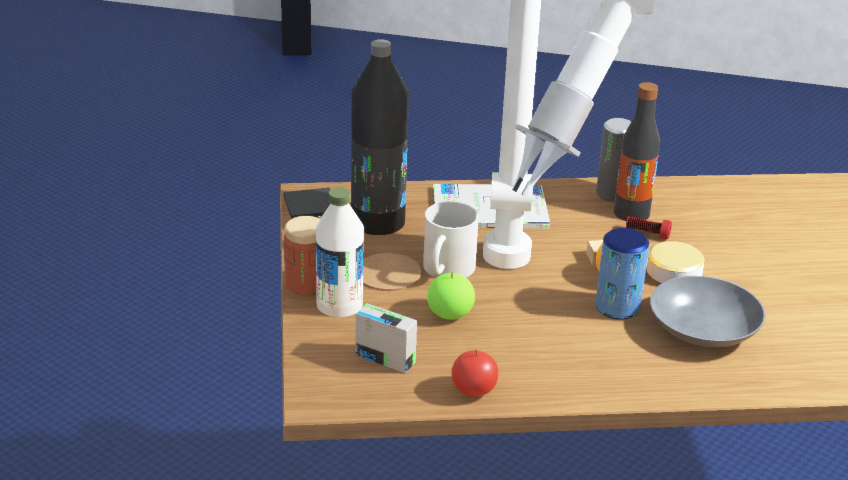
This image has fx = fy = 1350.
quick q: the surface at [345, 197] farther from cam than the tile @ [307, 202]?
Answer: no
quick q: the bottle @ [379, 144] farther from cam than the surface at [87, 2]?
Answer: no
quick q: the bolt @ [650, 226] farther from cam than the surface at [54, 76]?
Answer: no
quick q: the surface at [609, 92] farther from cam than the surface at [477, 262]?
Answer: yes
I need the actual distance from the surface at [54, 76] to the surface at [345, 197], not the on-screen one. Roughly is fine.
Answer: roughly 3.2m
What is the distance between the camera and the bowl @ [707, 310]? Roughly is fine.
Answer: roughly 2.0m
